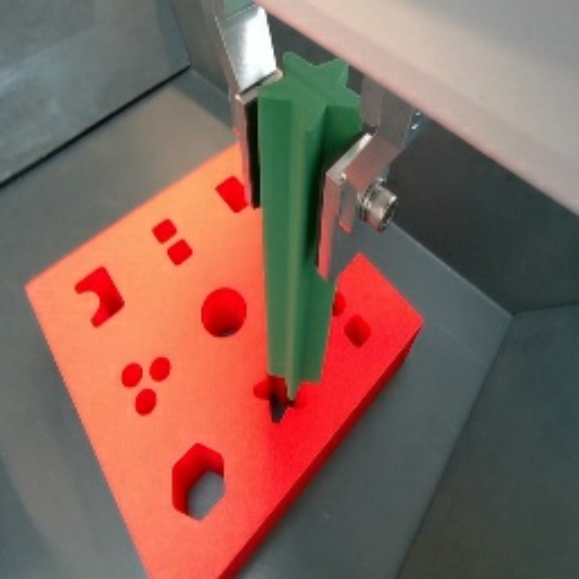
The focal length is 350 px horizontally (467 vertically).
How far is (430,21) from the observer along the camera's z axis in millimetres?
65

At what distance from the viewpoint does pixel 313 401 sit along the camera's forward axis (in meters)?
0.248

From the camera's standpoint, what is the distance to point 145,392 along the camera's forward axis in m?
0.250

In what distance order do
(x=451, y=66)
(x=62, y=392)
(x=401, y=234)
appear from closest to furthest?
1. (x=451, y=66)
2. (x=62, y=392)
3. (x=401, y=234)

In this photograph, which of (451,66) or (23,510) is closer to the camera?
(451,66)

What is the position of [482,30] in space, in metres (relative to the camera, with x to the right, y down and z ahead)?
(0.034, -0.033, 0.060)

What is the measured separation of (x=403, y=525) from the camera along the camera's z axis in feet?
0.852

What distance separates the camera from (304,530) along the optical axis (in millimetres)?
256

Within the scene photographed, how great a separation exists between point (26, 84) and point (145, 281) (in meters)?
0.289

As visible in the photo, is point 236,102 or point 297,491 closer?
point 236,102

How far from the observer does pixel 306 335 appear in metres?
0.198

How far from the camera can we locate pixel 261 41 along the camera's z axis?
0.132 m

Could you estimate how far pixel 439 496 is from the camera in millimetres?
263

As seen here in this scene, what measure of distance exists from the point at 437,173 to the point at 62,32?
0.460 meters

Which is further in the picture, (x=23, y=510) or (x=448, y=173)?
(x=448, y=173)

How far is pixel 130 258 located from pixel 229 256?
3.33 inches

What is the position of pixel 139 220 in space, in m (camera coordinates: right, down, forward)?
(-0.130, -0.047, 0.319)

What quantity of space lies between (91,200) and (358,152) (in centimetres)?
37.3

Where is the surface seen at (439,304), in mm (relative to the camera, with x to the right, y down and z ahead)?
(155, 11, 348)

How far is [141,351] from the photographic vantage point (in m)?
0.261

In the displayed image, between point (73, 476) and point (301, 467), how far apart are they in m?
0.179

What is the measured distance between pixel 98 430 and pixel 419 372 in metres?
0.259

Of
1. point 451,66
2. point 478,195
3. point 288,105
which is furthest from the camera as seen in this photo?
point 478,195
